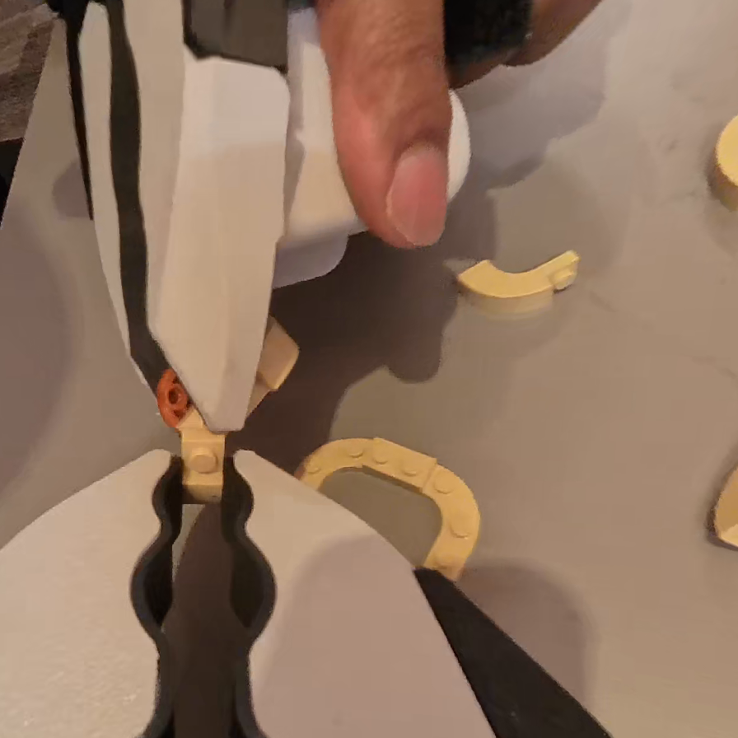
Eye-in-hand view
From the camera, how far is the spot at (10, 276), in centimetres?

24.0 centimeters

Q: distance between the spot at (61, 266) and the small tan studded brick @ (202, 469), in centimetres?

15.2 centimeters

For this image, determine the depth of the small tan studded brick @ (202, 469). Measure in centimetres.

12.2 centimeters

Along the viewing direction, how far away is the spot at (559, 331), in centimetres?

18.3 centimeters

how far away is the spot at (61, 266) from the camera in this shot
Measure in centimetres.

23.7 centimeters

